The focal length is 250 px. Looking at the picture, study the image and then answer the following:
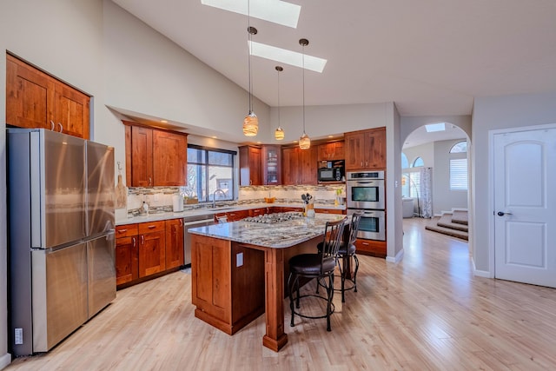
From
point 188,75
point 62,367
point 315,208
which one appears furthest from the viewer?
point 315,208

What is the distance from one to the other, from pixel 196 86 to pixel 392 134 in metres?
3.55

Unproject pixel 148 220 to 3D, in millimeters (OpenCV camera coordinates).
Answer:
(-1849, 498, 3588)

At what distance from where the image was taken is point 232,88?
16.9 feet

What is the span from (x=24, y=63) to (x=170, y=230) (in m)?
2.50

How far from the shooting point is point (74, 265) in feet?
7.59

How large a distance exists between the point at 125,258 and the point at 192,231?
5.00 ft

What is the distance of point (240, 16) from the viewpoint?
116 inches

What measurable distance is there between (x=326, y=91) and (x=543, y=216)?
363 cm

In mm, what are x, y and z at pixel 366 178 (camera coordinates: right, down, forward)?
(1679, -132, 4766)

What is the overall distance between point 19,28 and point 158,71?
172cm

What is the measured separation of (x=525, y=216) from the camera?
347cm

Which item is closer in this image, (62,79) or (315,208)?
(62,79)

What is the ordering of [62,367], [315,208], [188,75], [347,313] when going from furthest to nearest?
[315,208] > [188,75] > [347,313] > [62,367]

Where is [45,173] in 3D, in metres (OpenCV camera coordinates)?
(-1.88, -0.10, 2.03)

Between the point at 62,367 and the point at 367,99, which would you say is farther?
the point at 367,99

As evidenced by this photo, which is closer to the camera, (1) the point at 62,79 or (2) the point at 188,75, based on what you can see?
(1) the point at 62,79

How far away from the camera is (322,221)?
3100 millimetres

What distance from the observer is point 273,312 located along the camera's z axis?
209cm

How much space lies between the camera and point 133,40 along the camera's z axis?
3480 millimetres

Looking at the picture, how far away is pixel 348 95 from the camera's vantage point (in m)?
4.54

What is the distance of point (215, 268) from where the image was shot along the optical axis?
238cm

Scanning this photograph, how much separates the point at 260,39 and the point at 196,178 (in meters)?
2.98
